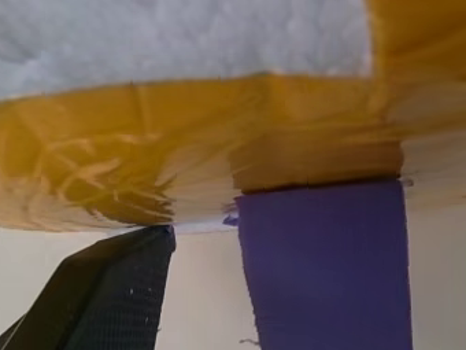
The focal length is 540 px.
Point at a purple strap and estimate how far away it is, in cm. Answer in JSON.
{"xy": [325, 254], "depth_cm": 8.3}
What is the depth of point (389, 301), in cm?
8.5
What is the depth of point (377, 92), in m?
0.054
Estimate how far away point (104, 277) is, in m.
0.076
